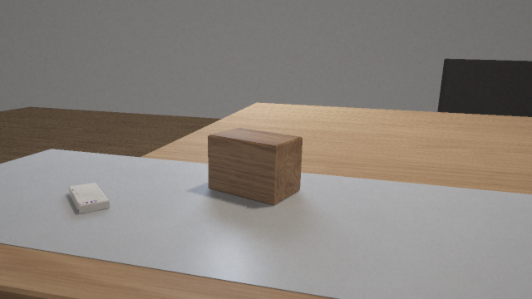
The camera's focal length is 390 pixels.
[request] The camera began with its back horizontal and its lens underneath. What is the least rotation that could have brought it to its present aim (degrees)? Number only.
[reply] 76
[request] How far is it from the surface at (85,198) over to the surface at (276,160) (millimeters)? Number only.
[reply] 173
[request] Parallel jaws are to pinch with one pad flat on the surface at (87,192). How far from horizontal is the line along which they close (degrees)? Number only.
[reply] 90
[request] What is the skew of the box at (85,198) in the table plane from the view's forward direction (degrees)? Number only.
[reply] 35
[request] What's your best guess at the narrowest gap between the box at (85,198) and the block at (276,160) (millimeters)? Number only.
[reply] 97
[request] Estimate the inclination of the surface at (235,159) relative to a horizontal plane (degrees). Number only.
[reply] 90
